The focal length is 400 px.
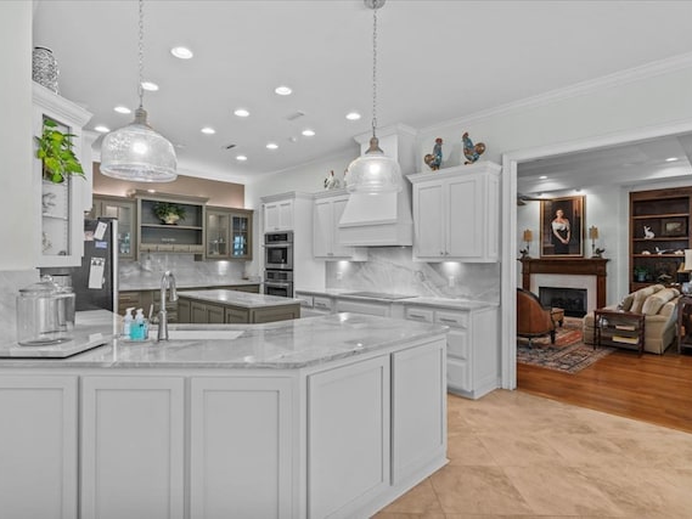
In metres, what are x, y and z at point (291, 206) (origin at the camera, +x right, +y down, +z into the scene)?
(-0.82, -0.80, 5.98)

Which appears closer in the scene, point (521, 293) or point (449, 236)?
point (449, 236)

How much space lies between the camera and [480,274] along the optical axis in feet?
14.7

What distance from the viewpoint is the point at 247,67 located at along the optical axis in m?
3.31

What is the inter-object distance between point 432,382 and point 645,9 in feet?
8.95

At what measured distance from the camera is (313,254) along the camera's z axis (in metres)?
6.11

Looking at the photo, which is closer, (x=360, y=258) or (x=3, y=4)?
(x=3, y=4)

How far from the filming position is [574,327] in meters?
7.85

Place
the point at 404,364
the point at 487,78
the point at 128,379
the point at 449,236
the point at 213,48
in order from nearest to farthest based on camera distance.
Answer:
the point at 128,379
the point at 404,364
the point at 213,48
the point at 487,78
the point at 449,236

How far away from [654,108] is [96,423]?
175 inches

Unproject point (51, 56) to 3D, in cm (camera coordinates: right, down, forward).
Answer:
(-166, -115, 221)

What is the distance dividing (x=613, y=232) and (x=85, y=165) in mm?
9389

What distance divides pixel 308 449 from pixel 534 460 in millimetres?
1869

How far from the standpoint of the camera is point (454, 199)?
4.34 m

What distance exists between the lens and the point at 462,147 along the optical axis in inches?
178

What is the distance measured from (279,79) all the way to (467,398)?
11.6ft

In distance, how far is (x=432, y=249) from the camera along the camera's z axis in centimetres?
455

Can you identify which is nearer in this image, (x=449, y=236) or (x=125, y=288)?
(x=449, y=236)

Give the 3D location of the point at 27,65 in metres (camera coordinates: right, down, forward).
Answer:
(-1.62, -0.99, 1.99)

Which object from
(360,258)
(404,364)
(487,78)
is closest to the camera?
(404,364)

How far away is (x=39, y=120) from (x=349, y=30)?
6.53 ft

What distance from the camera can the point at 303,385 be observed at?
1.76m

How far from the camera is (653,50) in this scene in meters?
3.12
